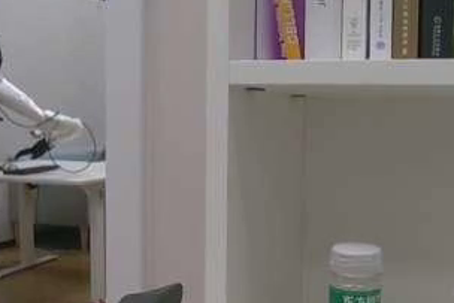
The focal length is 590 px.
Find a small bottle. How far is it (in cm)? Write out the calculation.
Position in the image: (356, 263)
Edges: (329, 292), (380, 297)
Apparent size = sqrt((380 - 329)^2 + (297 - 292)^2) = 51 px
Physical size ≈ 3.8 cm
Distance from the camera = focal length * physical size / apparent size = 590 * 3.8 / 51 = 44.0 cm
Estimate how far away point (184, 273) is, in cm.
72.3
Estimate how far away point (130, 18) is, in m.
0.71
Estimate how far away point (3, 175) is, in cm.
293.4
